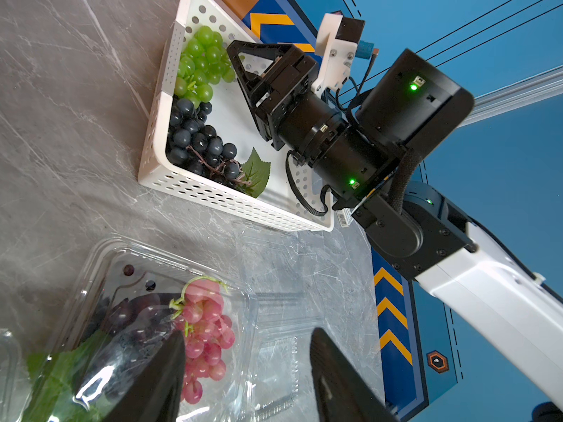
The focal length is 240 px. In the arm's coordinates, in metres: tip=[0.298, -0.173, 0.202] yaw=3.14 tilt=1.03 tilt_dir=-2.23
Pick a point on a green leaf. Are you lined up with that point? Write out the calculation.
Green leaf: pixel (256, 168)
Spot straight below the gripper: (137, 313)
Error right in the picture ≈ 0.143 m
Error up in the picture ≈ 0.159 m
Picture right, in the arm's axes = (cos(yaw), sin(yaw)) = (cos(3.14), sin(3.14)) = (-1.000, 0.002)
Picture up, in the arm's axes = (-sin(yaw), cos(yaw)) = (-0.002, -1.000)
Move = error right × picture right + error up × picture up = 0.143 × (-1.000, 0.002) + 0.159 × (-0.002, -1.000) = (-0.143, -0.159) m
Goal = tip + move = (0.298, -0.173) + (-0.143, -0.159) = (0.155, -0.332) m
Length of the move = √((-0.143)² + (-0.159)²) = 0.214 m
Lined up (within 0.02 m)? 0.214 ≥ 0.02, so no
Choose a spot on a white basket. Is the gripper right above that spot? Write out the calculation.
White basket: pixel (277, 210)
Spot straight below the gripper: (137, 313)
Error right in the picture ≈ 0.144 m
Error up in the picture ≈ 0.097 m
Picture right, in the arm's axes = (cos(yaw), sin(yaw)) = (cos(3.14), sin(3.14)) = (-1.000, 0.002)
Picture up, in the arm's axes = (-sin(yaw), cos(yaw)) = (-0.002, -1.000)
Move = error right × picture right + error up × picture up = 0.144 × (-1.000, 0.002) + 0.097 × (-0.002, -1.000) = (-0.144, -0.097) m
Goal = tip + move = (0.298, -0.173) + (-0.144, -0.097) = (0.154, -0.270) m
Length of the move = √((-0.144)² + (-0.097)²) = 0.174 m
Lined up (within 0.02 m)? 0.174 ≥ 0.02, so no
